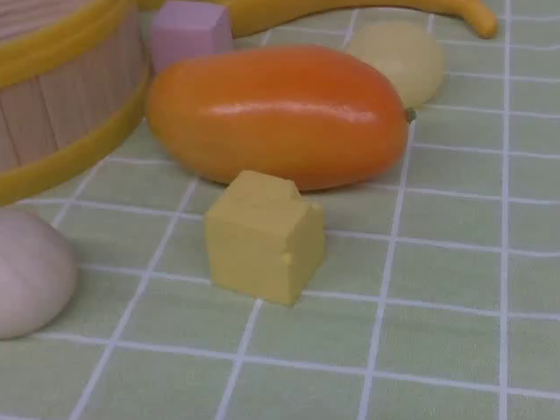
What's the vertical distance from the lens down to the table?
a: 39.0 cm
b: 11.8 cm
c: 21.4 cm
c
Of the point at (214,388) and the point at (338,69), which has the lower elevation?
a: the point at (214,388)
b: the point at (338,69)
a
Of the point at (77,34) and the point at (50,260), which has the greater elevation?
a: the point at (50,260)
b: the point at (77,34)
b
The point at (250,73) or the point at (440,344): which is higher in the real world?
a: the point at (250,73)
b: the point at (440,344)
a
